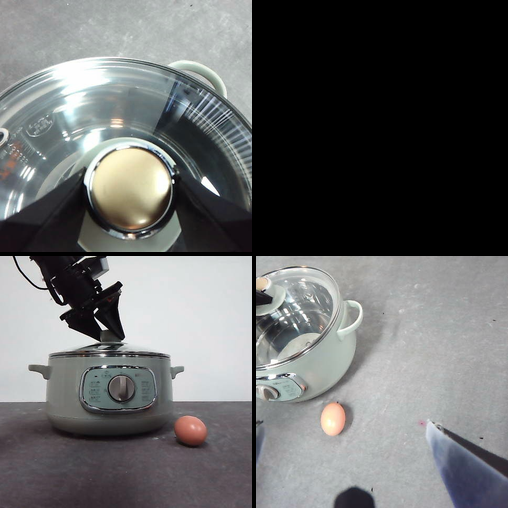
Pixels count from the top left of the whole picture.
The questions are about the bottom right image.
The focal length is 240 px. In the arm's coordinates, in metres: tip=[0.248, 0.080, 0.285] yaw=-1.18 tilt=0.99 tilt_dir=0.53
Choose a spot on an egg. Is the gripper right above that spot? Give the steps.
Egg: at (332, 418)
Going straight down, the gripper lands at: (386, 500)
Gap right in the picture ≈ -0.077 m
Gap up in the picture ≈ 0.119 m
Picture right, in the arm's axes = (cos(yaw), sin(yaw)) = (cos(-1.18), sin(-1.18)) = (0.381, -0.925)
Picture up, in the arm's axes = (-sin(yaw), cos(yaw)) = (0.925, 0.381)
Move = gap right * picture right + gap up * picture up = -0.077 * (0.381, -0.925) + 0.119 * (0.925, 0.381) = (0.081, 0.117) m
New position = tip + move = (0.248, 0.080) + (0.081, 0.117) = (0.329, 0.197) m
Distance to move = sqrt(0.081^2 + 0.117^2) = 0.142 m
Lined up (within 0.02 m)? 0.142 >= 0.02, so no
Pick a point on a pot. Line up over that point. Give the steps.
Pot: at (332, 361)
Going straight down, the gripper lands at: (386, 500)
Gap right in the picture ≈ -0.069 m
Gap up in the picture ≈ 0.202 m
Picture right, in the arm's axes = (cos(yaw), sin(yaw)) = (cos(-1.18), sin(-1.18)) = (0.381, -0.925)
Picture up, in the arm's axes = (-sin(yaw), cos(yaw)) = (0.925, 0.381)
Move = gap right * picture right + gap up * picture up = -0.069 * (0.381, -0.925) + 0.202 * (0.925, 0.381) = (0.161, 0.141) m
New position = tip + move = (0.248, 0.080) + (0.161, 0.141) = (0.409, 0.221) m
Distance to move = sqrt(0.161^2 + 0.141^2) = 0.214 m
Lined up already (within 0.02 m)? 0.214 >= 0.02, so no
